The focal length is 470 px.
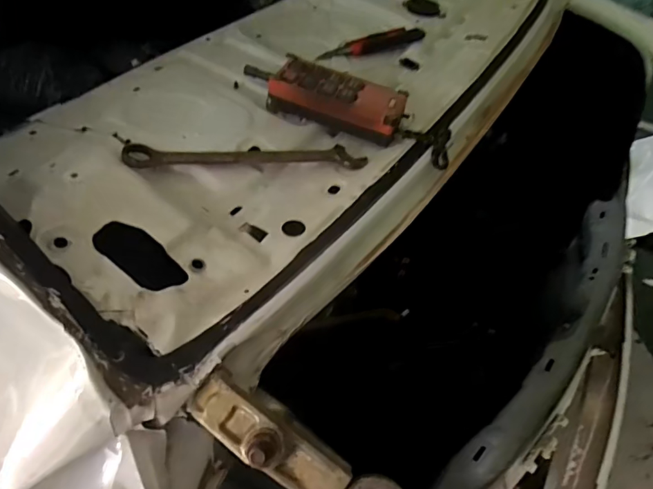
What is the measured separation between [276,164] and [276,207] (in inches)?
2.23

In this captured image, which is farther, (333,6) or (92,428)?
(333,6)

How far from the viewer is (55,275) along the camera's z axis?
0.365 metres

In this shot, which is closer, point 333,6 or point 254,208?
point 254,208

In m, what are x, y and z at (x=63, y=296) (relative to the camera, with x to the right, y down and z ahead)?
(-0.196, 0.039, 0.360)

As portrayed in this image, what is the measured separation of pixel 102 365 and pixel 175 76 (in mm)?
391

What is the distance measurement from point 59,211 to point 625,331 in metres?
1.172

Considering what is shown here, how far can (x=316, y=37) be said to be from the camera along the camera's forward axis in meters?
0.761

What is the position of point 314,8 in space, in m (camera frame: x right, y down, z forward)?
(-0.021, -0.418, 0.837)

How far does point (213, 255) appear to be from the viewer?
44.1 centimetres

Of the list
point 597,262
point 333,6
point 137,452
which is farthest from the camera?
point 597,262

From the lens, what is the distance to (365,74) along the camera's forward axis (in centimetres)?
70.1

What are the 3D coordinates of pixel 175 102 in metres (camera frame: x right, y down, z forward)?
(-0.173, -0.163, 0.547)

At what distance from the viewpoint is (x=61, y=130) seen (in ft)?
1.683

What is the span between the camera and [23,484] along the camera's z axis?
347 mm

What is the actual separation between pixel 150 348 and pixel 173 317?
2.9 cm

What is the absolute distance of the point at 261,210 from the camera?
0.495 m

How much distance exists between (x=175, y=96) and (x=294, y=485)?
433 millimetres

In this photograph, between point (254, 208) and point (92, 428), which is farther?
point (254, 208)

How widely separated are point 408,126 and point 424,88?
0.334 ft

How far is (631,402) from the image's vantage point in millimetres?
1599

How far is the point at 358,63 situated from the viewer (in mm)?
720

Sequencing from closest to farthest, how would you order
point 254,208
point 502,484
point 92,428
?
point 92,428 < point 254,208 < point 502,484
